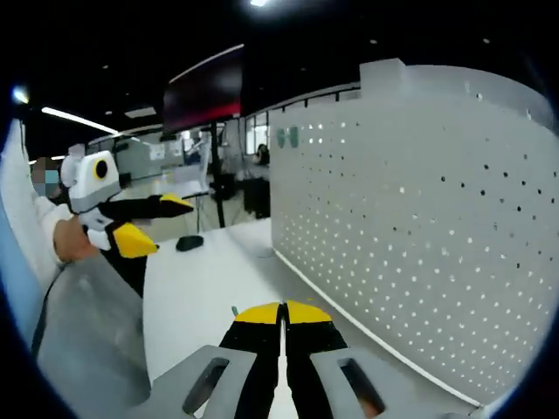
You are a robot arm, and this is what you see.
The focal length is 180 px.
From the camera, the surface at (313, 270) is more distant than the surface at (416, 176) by 21.6 centimetres.
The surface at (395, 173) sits 19.2 centimetres from the camera.
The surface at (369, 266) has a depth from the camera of 25.3 centimetres.
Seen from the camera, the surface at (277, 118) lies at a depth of 39.1 centimetres.
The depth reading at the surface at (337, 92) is 325.1 centimetres.
